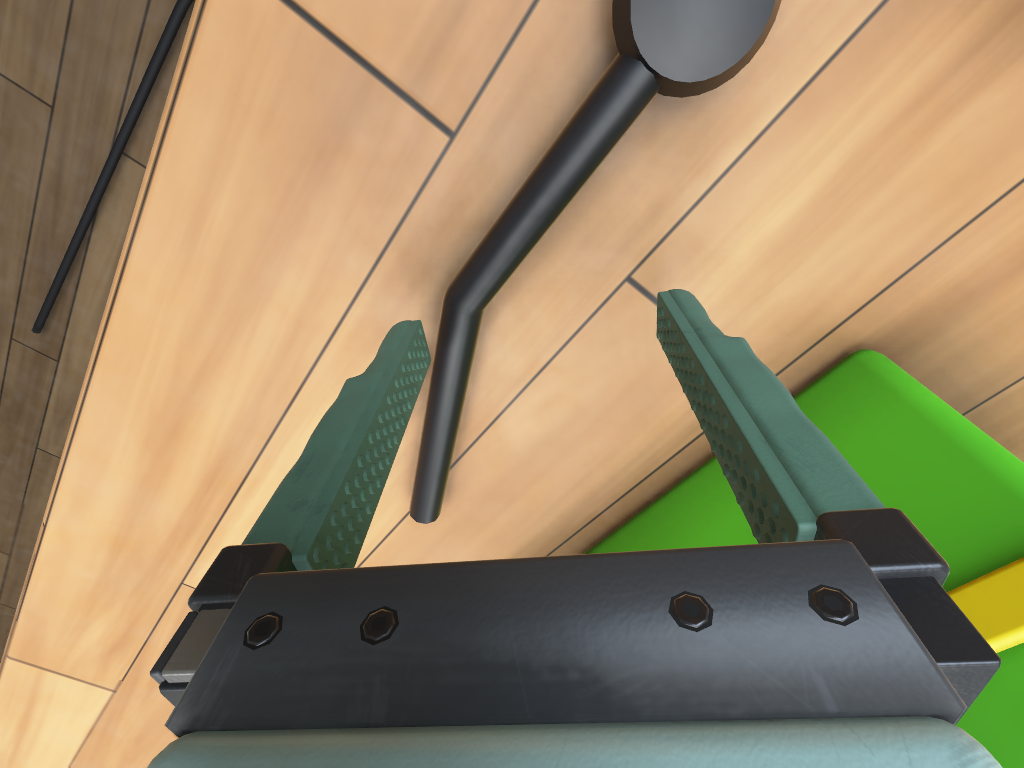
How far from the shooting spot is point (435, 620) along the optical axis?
5.7 centimetres

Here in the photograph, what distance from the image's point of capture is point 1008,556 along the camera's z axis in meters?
0.119

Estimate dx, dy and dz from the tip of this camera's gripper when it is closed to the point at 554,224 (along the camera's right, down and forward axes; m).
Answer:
(0.006, -0.038, 0.005)

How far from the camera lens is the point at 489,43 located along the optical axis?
0.473 ft

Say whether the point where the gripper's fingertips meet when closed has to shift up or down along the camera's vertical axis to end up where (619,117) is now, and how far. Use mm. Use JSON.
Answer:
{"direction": "up", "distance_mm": 57}

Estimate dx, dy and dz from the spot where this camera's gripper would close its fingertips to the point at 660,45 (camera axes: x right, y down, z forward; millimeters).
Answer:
(30, -70, -42)

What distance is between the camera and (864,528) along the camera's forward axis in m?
0.069

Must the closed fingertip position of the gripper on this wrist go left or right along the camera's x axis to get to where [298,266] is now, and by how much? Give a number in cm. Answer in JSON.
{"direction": "left", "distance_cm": 9.3}

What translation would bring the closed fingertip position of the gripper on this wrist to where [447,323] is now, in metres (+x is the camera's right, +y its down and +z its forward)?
(-0.033, -0.003, 0.009)

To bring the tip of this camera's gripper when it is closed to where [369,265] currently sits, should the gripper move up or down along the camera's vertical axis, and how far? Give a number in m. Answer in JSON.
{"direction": "up", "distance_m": 0.026}

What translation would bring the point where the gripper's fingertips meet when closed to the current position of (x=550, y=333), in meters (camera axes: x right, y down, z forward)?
(0.007, -0.001, 0.029)

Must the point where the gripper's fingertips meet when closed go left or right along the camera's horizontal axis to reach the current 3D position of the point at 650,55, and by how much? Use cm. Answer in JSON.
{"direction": "right", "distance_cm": 2.8}

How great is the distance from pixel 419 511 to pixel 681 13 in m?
0.213

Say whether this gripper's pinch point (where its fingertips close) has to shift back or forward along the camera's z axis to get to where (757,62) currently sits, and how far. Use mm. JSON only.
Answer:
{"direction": "back", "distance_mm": 23}

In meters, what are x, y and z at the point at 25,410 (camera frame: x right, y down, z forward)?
(-1.220, 0.066, 1.185)

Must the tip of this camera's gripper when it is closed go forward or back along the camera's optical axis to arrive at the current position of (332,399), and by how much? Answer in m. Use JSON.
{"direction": "forward", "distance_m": 0.051}

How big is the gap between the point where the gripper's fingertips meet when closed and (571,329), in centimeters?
3.1

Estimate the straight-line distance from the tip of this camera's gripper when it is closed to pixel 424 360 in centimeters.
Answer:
4.2
